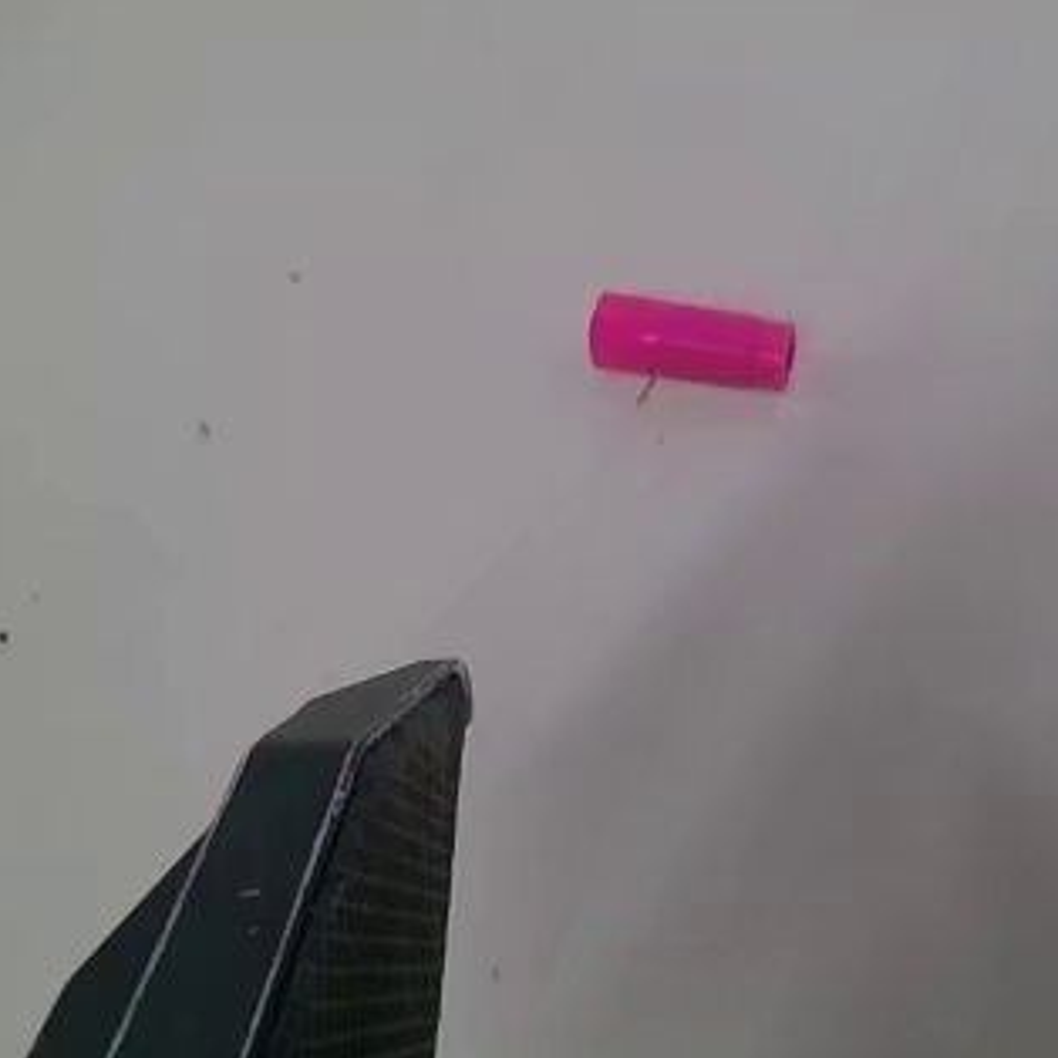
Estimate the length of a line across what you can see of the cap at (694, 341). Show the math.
True size ≈ 2.8 cm
Opposite edges: (590, 327), (790, 355)
Size in pixels = √((790 − 590)² + (355 − 327)²) = 202 px
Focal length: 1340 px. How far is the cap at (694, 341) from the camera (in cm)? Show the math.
Distance = focal length × true size ÷ size in pixels = 1340 × 2.8 ÷ 202 = 18.6 cm
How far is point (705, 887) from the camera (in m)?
0.14
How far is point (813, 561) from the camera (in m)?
0.17
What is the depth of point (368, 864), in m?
0.07
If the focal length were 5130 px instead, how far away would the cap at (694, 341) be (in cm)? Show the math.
Distance = focal length × true size ÷ size in pixels = 5130 × 2.8 ÷ 202 = 71.1 cm
